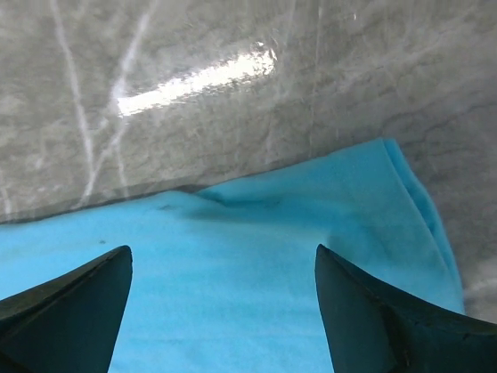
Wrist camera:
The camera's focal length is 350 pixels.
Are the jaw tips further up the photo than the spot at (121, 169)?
No.
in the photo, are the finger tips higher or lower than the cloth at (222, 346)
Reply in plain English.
The finger tips are higher in the photo.
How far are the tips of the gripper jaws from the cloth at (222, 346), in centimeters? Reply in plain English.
Distance from the fingertips to the cloth: 9.4 cm.
